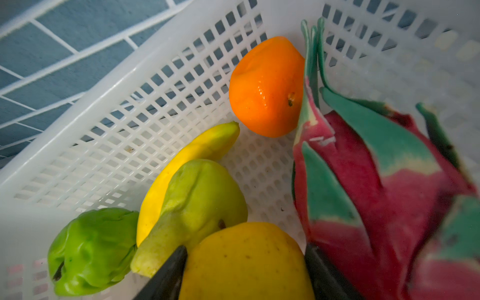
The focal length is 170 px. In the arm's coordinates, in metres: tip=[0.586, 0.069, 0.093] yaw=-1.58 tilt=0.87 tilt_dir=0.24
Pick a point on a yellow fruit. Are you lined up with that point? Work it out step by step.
Yellow fruit: at (246, 259)
Going straight down, the gripper lands at: (242, 250)
Offset right in the image ≈ 0.007 m
Offset up in the image ≈ -0.001 m
Image right, in the arm's axes = (cos(yaw), sin(yaw)) = (cos(-1.58), sin(-1.58)) = (-0.009, -1.000)
Image up, in the arm's axes = (-sin(yaw), cos(yaw)) = (1.000, -0.009)
Move = offset right × image right + offset up × image up = 0.007 × (-0.009, -1.000) + (-0.001) × (1.000, -0.009) = (-0.001, -0.007) m
Target = tip + move = (0.586, 0.069) + (-0.001, -0.007) = (0.585, 0.062) m
Length of the move = √((-0.001)² + (-0.007)²) = 0.007 m
Lined up (within 0.02 m)? 0.007 < 0.02, so yes
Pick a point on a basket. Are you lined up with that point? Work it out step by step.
Basket: at (104, 117)
Going straight down, the gripper lands at: (242, 250)
Offset right in the image ≈ -0.117 m
Offset up in the image ≈ 0.091 m
Image right, in the arm's axes = (cos(yaw), sin(yaw)) = (cos(-1.58), sin(-1.58)) = (-0.009, -1.000)
Image up, in the arm's axes = (-sin(yaw), cos(yaw)) = (1.000, -0.009)
Move = offset right × image right + offset up × image up = -0.117 × (-0.009, -1.000) + 0.091 × (1.000, -0.009) = (0.092, 0.116) m
Target = tip + move = (0.586, 0.069) + (0.092, 0.116) = (0.678, 0.185) m
Length of the move = √(0.092² + 0.116²) = 0.148 m
Lined up (within 0.02 m)? 0.148 ≥ 0.02, so no
